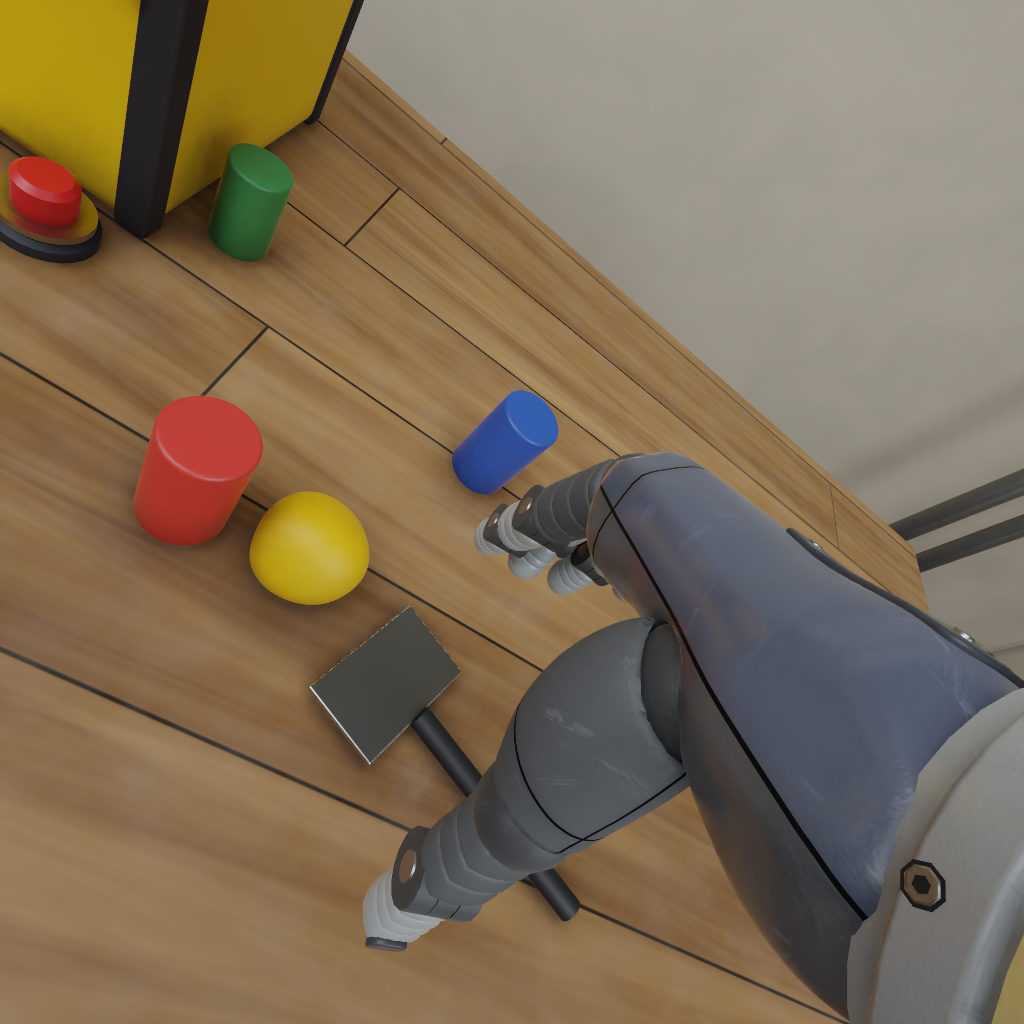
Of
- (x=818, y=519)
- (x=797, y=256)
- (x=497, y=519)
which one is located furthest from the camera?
(x=797, y=256)

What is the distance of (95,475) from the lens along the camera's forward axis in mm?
350

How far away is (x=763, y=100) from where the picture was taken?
1.461 m

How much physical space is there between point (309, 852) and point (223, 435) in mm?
229

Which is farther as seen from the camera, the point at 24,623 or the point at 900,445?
the point at 900,445

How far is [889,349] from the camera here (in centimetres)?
182.8

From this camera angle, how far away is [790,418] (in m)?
2.088

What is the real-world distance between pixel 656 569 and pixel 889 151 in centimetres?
186.1

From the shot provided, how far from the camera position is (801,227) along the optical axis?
1.643m

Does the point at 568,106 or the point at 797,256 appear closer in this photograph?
the point at 568,106

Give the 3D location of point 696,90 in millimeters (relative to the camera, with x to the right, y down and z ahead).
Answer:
(452, -1032, 1479)

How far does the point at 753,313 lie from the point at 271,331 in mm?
1728

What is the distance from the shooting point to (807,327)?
1.841 m

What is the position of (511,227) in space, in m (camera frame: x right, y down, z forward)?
(-0.001, -0.352, 0.747)

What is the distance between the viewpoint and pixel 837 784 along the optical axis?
0.066 m

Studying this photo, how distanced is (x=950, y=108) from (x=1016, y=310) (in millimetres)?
601

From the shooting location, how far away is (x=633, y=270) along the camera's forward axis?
1.843m

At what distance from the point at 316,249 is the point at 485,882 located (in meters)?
0.541

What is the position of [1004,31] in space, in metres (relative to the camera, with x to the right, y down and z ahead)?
(1.040, -1.015, 1.275)

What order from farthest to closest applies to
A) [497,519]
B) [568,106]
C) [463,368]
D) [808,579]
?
[568,106], [463,368], [497,519], [808,579]

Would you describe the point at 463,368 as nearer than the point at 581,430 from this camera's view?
Yes

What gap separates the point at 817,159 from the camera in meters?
1.521

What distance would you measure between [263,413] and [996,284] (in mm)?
1982
